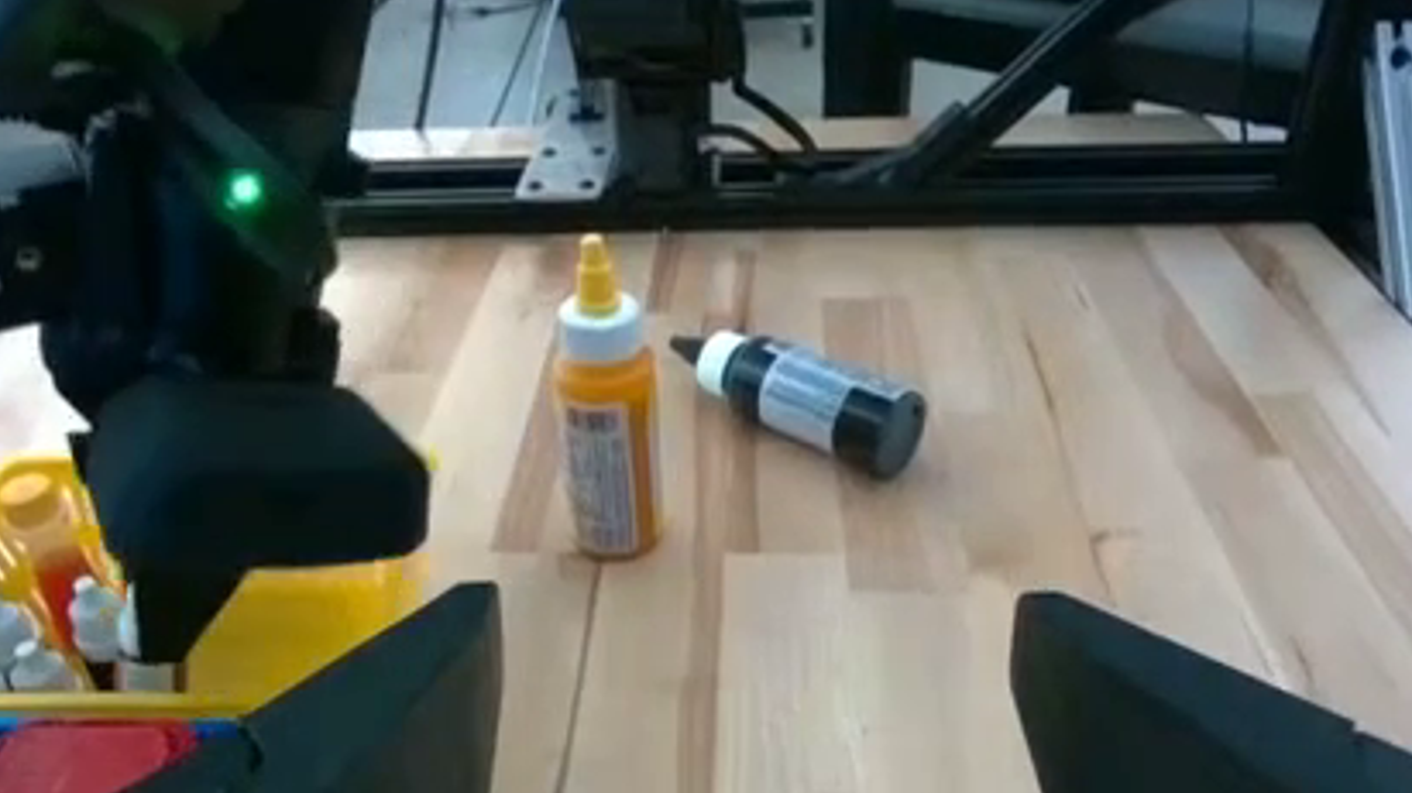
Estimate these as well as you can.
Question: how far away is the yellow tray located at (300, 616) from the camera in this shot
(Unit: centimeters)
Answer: Looks like 38.8 centimeters.

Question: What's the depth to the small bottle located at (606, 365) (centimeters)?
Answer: The depth is 36.3 centimeters.

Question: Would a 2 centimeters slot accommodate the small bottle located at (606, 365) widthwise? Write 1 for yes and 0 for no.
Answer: 0

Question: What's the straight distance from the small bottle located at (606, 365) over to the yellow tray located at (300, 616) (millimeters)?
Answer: Just about 140 millimeters.

